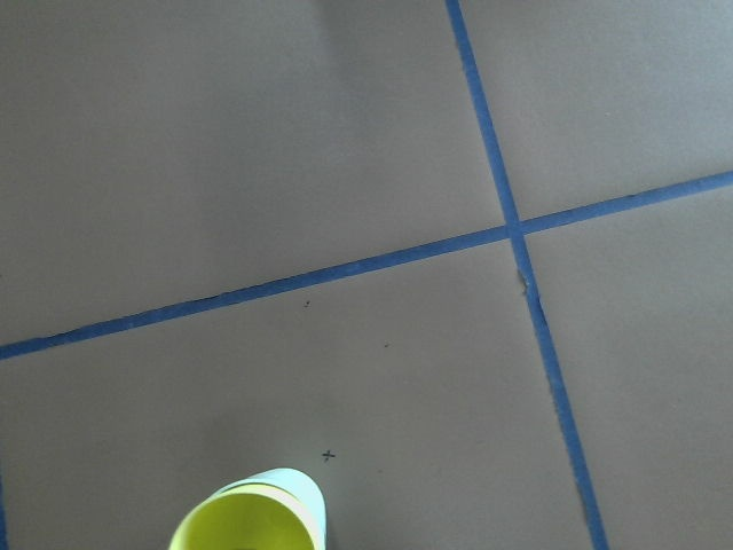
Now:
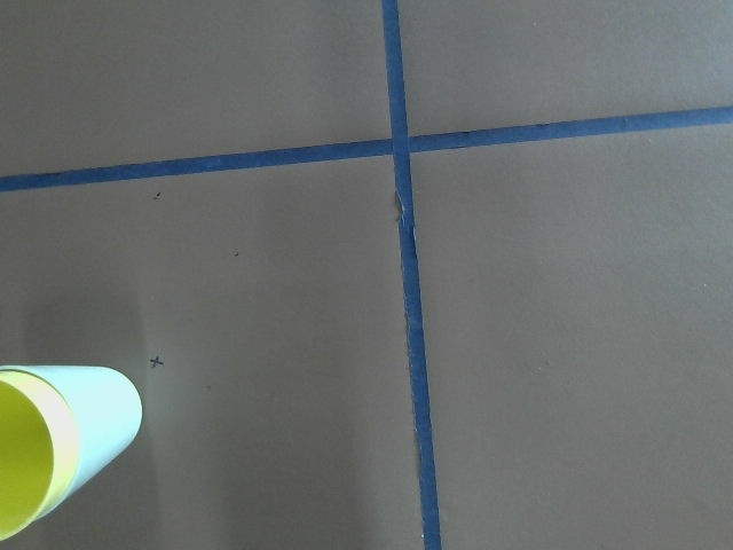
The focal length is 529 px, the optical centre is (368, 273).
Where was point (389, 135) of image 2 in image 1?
[503, 222]
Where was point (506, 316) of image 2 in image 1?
[636, 365]
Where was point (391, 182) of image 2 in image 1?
[511, 262]
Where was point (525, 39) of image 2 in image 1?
[602, 126]
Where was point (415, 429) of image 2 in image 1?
[575, 479]
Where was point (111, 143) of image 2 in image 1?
[258, 263]
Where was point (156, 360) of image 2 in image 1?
[328, 453]
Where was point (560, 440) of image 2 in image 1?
[706, 468]
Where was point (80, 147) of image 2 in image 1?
[230, 270]
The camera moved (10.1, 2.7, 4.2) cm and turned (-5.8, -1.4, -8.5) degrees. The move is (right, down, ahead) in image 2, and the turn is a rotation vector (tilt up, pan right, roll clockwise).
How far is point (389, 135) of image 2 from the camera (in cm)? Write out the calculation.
Same point in image 1: (503, 222)
Lens distortion: small
Without the rotation = (503, 222) rotated by (5.8, 1.4, 8.5) degrees = (529, 189)
Parallax in x = 529 - 389 = 140 px
Pixels from centre = 529 - 368 = 161 px
Depth = (focal length * move right - pixels from centre * move ahead) / parallax = (529 * 10.1 - 161 * 4.2) / 140 = (5342.9 - 676.2) / 140 = 4666.7 / 140 = 33.3 cm
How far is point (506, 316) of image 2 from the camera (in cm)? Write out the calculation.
Same point in image 1: (636, 365)
Lens distortion: small
Without the rotation = (636, 365) rotated by (5.8, 1.4, 8.5) degrees = (635, 351)
Parallax in x = 635 - 506 = 129 px
Pixels from centre = 635 - 368 = 267 px
Depth = (focal length * move right - pixels from centre * move ahead) / parallax = (529 * 10.1 - 267 * 4.2) / 129 = (5342.9 - 1121.4) / 129 = 4221.5 / 129 = 32.7 cm
